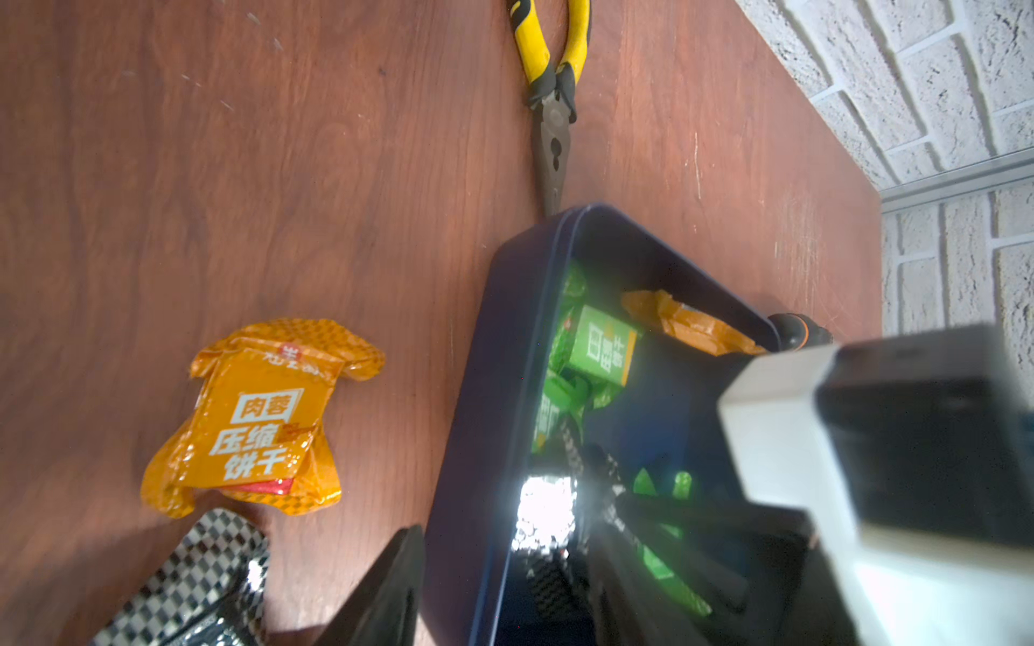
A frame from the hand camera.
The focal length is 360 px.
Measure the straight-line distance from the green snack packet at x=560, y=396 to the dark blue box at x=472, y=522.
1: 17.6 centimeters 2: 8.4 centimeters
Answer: 2
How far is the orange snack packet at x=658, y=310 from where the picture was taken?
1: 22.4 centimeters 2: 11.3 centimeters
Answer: 1
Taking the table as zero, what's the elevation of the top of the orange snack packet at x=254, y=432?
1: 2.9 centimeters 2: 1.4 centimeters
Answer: 1
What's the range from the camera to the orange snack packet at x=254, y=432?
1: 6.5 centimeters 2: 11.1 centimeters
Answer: 2
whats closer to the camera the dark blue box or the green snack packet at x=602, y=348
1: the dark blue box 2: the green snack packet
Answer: 1
